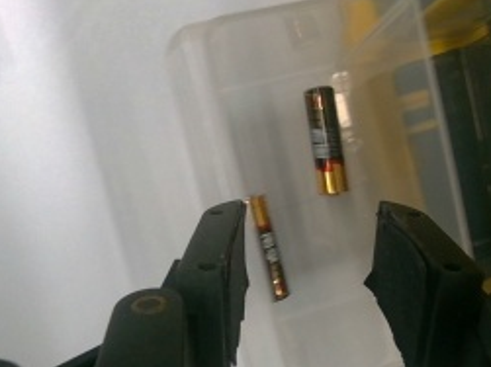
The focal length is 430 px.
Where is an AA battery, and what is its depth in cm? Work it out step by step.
Pixel: (319, 96)
Opposite edges: (318, 88), (333, 193)
Size in pixels = √((333 − 318)² + (193 − 88)²) = 106 px
Real size ≈ 5.3 cm
Distance = focal length × real size / size in pixels = 430 × 5.3 / 106 = 21.5 cm
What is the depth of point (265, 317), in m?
0.237
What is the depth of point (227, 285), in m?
0.080
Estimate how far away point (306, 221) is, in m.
0.236
